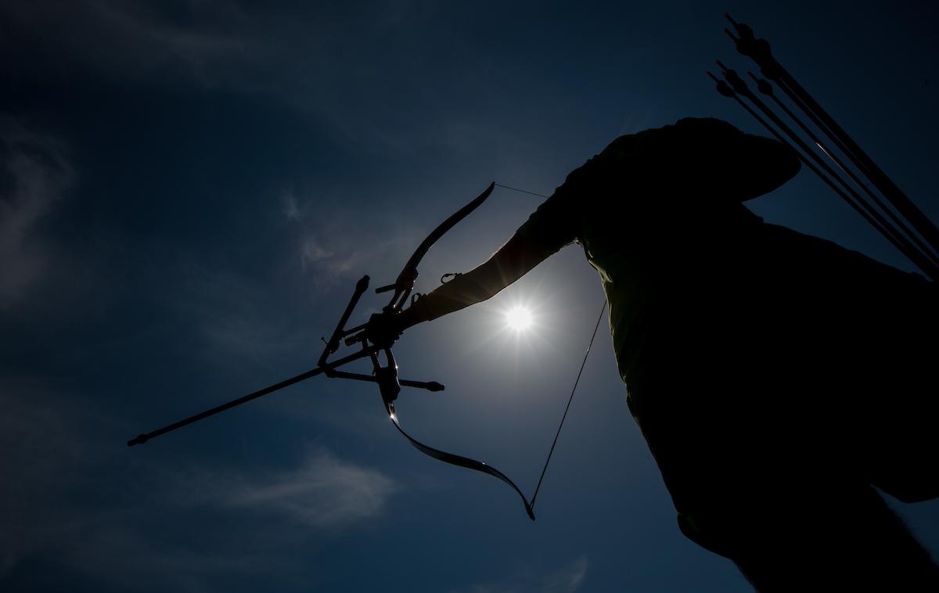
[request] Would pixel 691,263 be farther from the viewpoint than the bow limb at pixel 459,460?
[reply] no
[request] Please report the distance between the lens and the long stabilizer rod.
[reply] 165.5 cm
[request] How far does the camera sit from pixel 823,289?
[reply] 80.8 cm
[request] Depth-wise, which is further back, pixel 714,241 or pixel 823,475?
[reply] pixel 714,241
